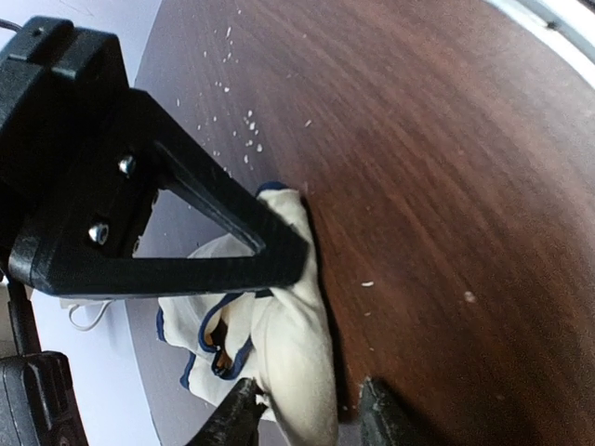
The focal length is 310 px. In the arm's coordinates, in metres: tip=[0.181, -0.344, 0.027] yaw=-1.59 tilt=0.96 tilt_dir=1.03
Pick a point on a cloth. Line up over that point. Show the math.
Cloth: pixel (277, 338)
Where the gripper would land: (309, 394)
Gap right in the picture ~ -0.012 m
Gap up in the picture ~ 0.017 m
Picture right, in the arm's axes = (cos(yaw), sin(yaw)) = (cos(-1.59), sin(-1.59)) = (-0.019, -1.000)
Picture up, in the arm's axes = (-sin(yaw), cos(yaw)) = (1.000, -0.019)
Move = gap right * picture right + gap up * picture up = -0.012 * (-0.019, -1.000) + 0.017 * (1.000, -0.019) = (0.017, 0.012) m
Goal = tip + move = (0.181, -0.344) + (0.017, 0.012) = (0.198, -0.332) m
Distance to move = sqrt(0.017**2 + 0.012**2) = 0.021 m
Lined up already (within 0.02 m)? 0.021 >= 0.02, so no
